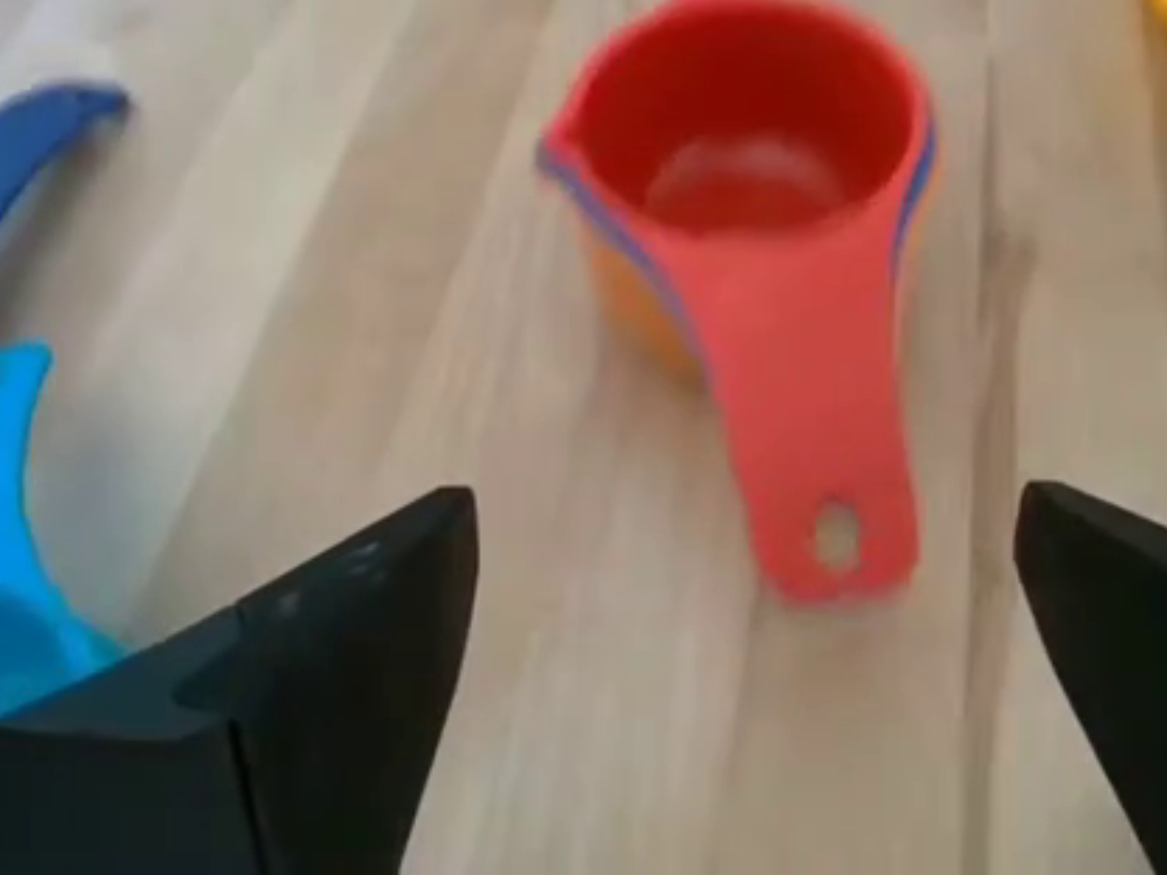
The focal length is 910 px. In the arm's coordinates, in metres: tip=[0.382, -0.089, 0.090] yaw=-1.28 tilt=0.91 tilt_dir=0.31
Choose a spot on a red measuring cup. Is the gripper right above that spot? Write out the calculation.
Red measuring cup: pixel (741, 161)
Spot straight below the gripper: (729, 715)
Error right in the image ~ 0.007 m
Error up in the image ~ 0.132 m
Image right, in the arm's axes = (cos(yaw), sin(yaw)) = (cos(-1.28), sin(-1.28)) = (0.287, -0.958)
Image up, in the arm's axes = (-sin(yaw), cos(yaw)) = (0.958, 0.287)
Move = error right * image right + error up * image up = 0.007 * (0.287, -0.958) + 0.132 * (0.958, 0.287) = (0.128, 0.031) m
Target = tip + move = (0.382, -0.089) + (0.128, 0.031) = (0.510, -0.058) m
Distance to move = sqrt(0.128**2 + 0.031**2) = 0.132 m
Lined up (within 0.02 m)? 0.132 >= 0.02, so no
